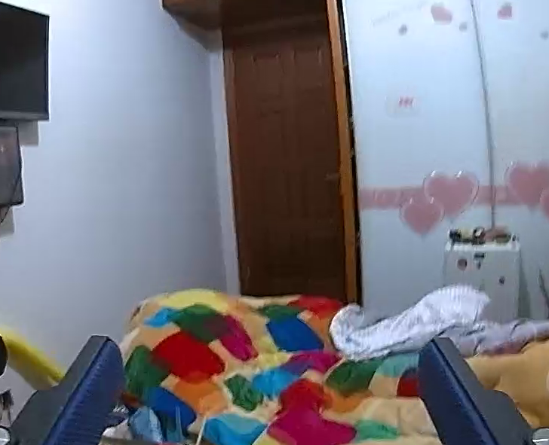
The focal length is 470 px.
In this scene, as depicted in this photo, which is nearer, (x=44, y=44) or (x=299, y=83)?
(x=44, y=44)

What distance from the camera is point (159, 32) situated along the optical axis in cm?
254.3

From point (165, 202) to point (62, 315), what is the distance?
101.1cm

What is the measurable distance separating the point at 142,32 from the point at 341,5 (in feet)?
3.603

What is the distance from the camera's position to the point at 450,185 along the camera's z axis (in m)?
2.233

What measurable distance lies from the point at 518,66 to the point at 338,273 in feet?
5.676

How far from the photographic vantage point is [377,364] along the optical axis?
104.1 cm

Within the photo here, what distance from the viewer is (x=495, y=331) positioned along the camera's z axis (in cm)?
96.6

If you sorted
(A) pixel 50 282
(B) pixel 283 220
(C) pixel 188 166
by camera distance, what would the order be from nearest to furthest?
(A) pixel 50 282
(C) pixel 188 166
(B) pixel 283 220

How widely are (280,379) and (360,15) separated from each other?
1.941m

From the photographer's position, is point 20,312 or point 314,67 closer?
point 20,312

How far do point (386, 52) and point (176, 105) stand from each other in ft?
4.197

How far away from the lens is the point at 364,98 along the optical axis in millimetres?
2324

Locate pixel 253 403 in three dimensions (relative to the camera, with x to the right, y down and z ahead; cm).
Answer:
(-4.8, 41.8, 102.0)

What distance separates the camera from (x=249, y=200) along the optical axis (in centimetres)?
323.4

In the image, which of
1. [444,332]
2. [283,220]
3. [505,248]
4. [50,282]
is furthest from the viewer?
[283,220]

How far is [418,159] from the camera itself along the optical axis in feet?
7.460

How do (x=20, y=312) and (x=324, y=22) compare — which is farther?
(x=324, y=22)

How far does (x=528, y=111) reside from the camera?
2041 mm

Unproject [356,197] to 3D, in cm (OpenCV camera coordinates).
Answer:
(42.2, -12.9, 239.0)

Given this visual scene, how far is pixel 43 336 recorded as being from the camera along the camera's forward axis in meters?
1.645

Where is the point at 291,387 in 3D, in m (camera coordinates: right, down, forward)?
(0.039, 0.371, 1.007)

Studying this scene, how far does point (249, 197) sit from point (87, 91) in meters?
1.506
